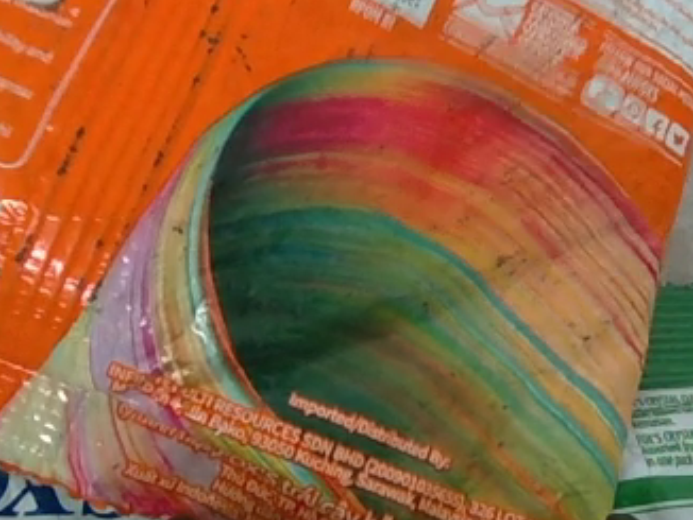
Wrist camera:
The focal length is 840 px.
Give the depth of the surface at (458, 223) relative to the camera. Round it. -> 10 centimeters
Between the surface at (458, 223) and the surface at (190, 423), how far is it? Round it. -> 4 centimeters
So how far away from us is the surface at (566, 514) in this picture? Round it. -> 9 centimeters
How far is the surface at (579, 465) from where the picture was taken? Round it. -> 10 centimeters
